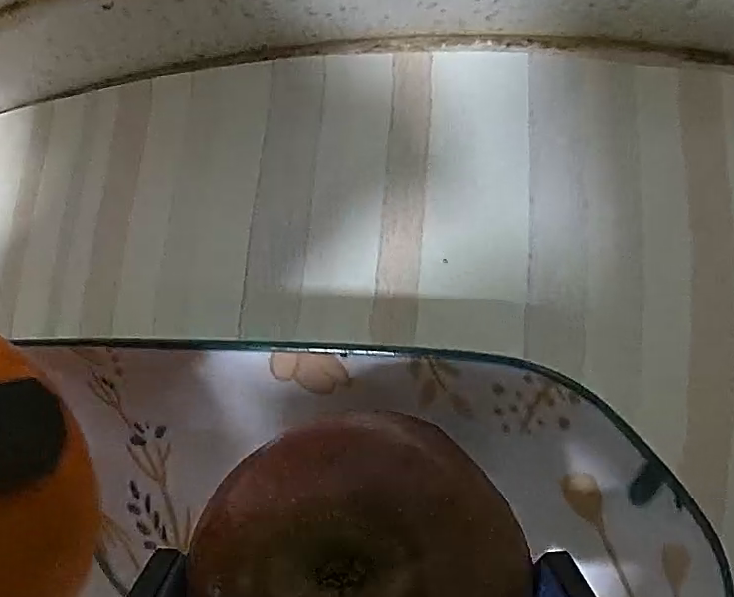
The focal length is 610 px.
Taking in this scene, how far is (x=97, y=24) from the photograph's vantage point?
0.17 meters

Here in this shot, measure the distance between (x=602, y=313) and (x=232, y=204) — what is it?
0.350 ft

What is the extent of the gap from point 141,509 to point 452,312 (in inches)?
3.93

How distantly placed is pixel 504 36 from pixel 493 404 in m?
0.11

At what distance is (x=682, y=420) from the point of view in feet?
0.45

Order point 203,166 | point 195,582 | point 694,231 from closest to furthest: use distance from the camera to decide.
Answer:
point 195,582 < point 694,231 < point 203,166

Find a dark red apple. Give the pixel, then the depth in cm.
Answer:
[360,572], 8.5 cm

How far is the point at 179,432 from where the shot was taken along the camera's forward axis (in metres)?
0.15

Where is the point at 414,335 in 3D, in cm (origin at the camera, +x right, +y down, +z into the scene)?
(1.2, 0.9, 15.6)

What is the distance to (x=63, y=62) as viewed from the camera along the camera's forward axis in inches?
7.25

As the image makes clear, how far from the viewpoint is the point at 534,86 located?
6.43 inches

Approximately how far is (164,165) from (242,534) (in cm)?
13.1

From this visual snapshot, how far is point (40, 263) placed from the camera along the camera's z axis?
0.19 meters

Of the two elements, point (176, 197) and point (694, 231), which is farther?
point (176, 197)

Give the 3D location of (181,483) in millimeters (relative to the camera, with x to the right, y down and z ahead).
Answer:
(-50, 48, 153)

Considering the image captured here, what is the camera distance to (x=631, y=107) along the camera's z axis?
6.14 inches

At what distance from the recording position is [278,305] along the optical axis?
0.17 metres

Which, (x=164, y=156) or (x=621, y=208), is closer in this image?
(x=621, y=208)
